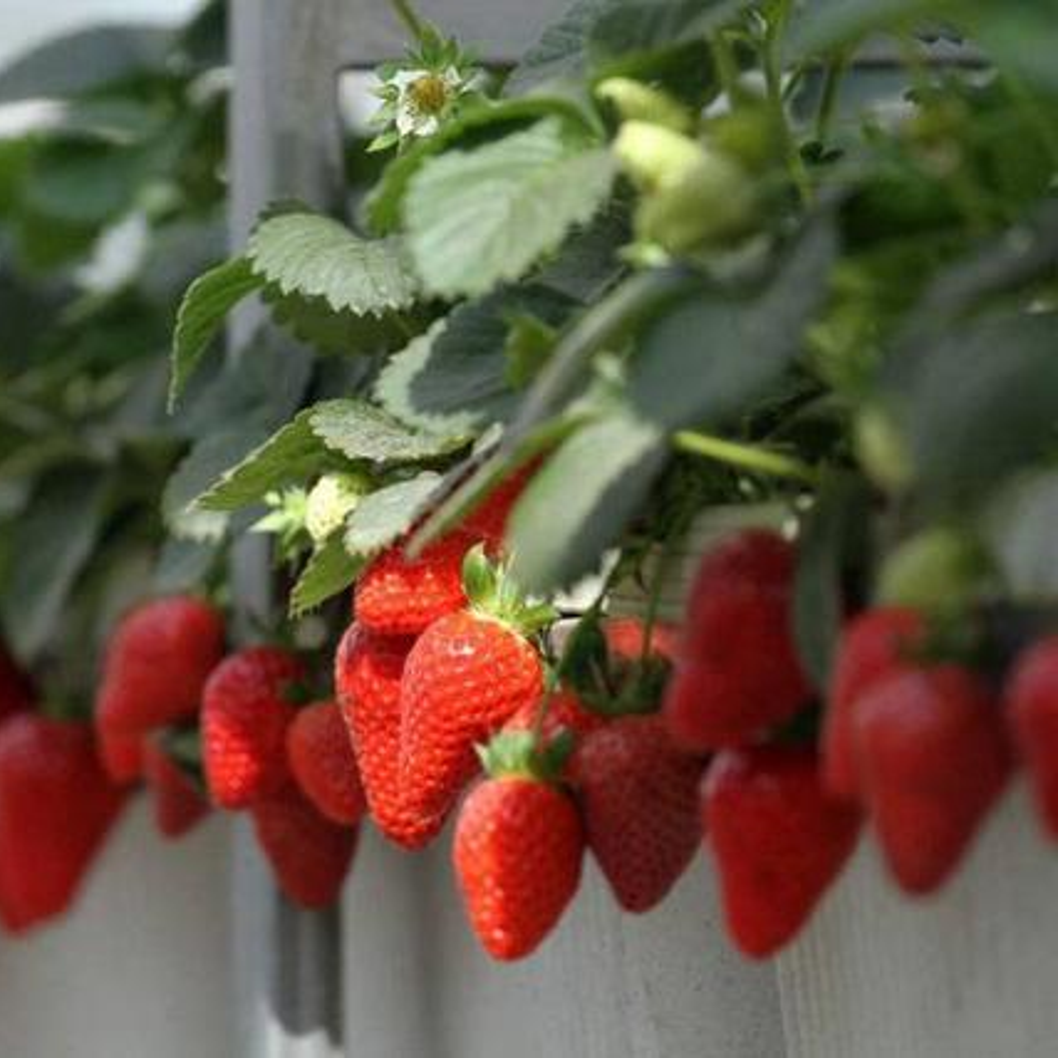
how long the strawberry at (457, 709) is? A rough figure will do.
Roughly 5 centimeters.
